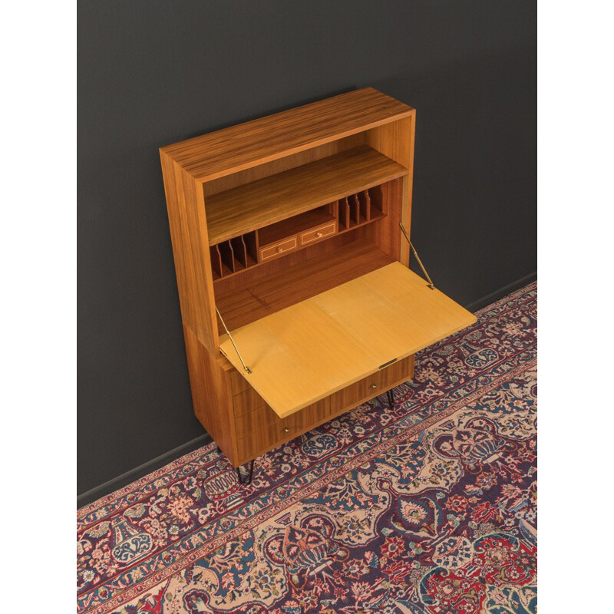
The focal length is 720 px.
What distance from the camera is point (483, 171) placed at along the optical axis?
407 cm

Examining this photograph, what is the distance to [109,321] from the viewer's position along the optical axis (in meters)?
3.13

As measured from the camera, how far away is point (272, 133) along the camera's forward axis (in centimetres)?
293

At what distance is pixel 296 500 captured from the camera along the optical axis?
11.7 feet

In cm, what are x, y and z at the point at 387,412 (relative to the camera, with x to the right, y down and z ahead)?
(44, 58, 400)

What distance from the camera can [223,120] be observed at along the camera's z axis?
9.74ft

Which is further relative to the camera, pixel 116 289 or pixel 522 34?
pixel 522 34

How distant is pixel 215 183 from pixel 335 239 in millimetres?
816

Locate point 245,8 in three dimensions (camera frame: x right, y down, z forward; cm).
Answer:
(-23, -115, 278)

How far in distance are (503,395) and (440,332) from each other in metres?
1.18

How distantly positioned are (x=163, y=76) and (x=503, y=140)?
2093 mm

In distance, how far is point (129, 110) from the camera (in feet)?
8.88

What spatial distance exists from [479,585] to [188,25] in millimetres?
2605

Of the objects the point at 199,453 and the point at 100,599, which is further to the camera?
the point at 199,453

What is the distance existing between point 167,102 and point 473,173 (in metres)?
1.91

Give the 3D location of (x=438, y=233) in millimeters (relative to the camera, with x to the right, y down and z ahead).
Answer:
(745, -415, 4098)

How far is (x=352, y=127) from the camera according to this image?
9.72 ft

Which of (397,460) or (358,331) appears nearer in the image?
(358,331)

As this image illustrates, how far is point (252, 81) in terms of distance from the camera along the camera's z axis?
2953mm

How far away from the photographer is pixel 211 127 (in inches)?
116

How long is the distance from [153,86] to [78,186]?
0.47 metres
